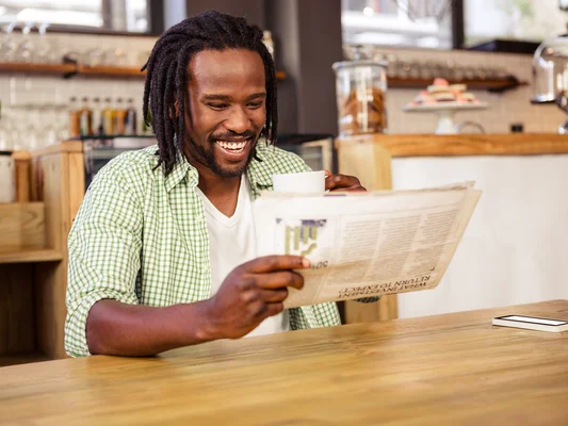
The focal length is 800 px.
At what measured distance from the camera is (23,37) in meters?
4.73

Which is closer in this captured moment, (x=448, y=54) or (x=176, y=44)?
(x=176, y=44)

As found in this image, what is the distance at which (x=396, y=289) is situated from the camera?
1168 mm

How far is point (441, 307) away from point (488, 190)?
1.27 feet

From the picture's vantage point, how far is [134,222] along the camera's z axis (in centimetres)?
142

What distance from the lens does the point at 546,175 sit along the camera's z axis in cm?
252

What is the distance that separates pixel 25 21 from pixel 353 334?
4134 mm

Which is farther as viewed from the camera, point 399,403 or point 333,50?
point 333,50

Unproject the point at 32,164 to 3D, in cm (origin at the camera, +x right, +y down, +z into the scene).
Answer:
(-87, -17, 277)

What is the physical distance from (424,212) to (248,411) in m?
0.40

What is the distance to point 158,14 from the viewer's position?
5.15 metres

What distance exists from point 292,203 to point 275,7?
13.5 feet

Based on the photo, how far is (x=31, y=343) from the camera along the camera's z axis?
8.86ft

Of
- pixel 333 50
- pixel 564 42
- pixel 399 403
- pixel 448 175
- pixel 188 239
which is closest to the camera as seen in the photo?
pixel 399 403

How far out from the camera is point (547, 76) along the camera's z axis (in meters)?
3.18

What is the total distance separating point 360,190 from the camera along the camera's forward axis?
1407 mm

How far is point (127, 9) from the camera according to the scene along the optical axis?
5.17 metres

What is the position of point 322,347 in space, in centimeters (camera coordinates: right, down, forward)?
(6, 19, 116)

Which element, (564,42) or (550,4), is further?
(550,4)

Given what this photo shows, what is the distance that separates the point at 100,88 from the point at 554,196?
10.6 ft

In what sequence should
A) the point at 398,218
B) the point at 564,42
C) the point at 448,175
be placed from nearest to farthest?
the point at 398,218, the point at 448,175, the point at 564,42

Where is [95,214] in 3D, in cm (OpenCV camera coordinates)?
(-32, 0, 136)

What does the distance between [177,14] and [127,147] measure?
2.54 meters
